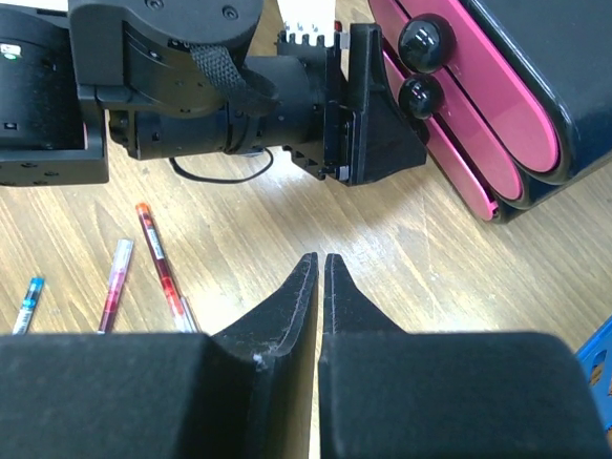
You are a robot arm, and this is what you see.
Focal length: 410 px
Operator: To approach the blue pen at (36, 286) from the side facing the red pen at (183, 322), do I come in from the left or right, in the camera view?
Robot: right
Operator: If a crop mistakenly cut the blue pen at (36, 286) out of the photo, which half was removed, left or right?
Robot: left
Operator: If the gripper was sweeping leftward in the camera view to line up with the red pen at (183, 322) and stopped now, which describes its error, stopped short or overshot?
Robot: stopped short
